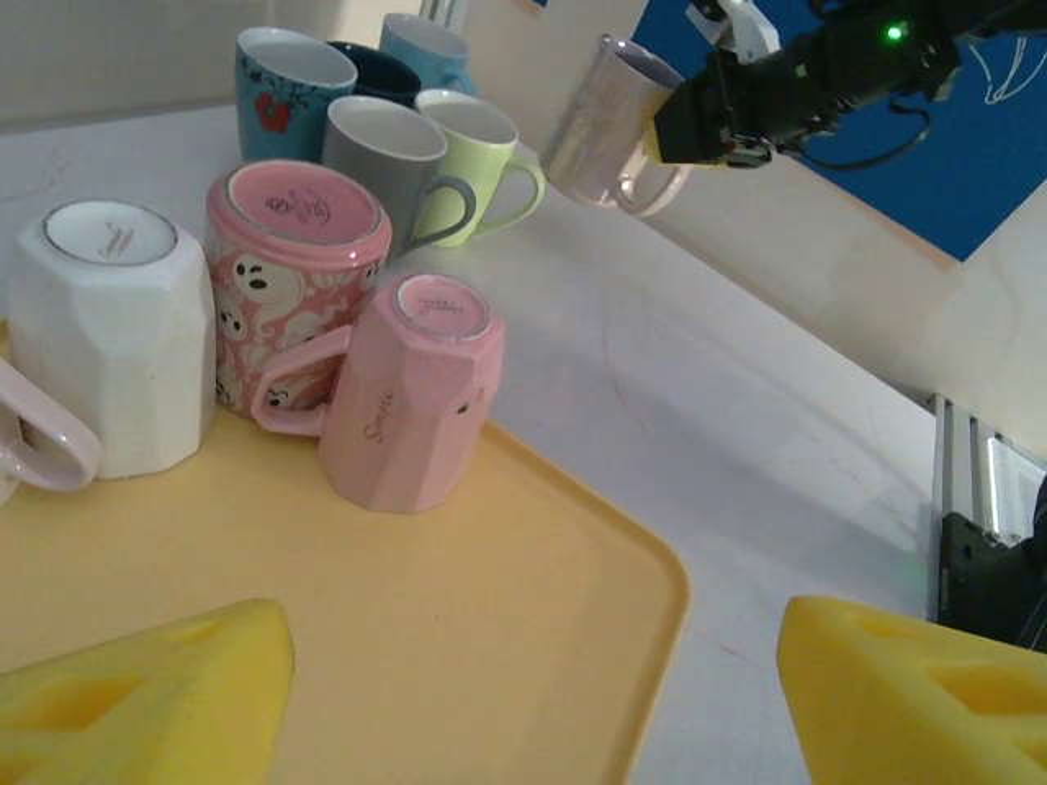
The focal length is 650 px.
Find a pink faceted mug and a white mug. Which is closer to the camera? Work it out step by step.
Pink faceted mug: pixel (401, 421), depth ~ 29.8 cm
White mug: pixel (110, 322), depth ~ 24.6 cm
Depths: 24.6 < 29.8
Answer: white mug
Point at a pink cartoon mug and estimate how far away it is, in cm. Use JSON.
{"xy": [296, 246], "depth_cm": 28.4}
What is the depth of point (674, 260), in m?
0.69
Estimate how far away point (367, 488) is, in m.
0.33
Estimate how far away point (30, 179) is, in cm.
42.0
